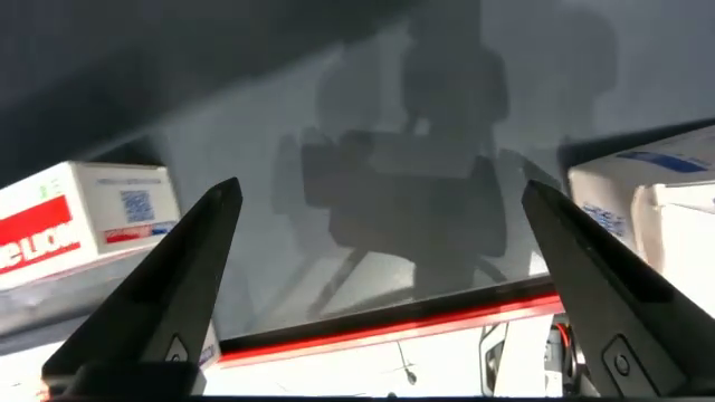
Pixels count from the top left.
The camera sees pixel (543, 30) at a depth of 15.5 cm.
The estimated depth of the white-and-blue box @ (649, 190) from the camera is 10.3 cm.
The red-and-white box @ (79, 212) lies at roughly 16.0 cm from the camera.
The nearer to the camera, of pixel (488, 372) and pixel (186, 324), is pixel (186, 324).
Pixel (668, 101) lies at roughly 14.4 cm from the camera.
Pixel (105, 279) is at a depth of 23.1 cm.
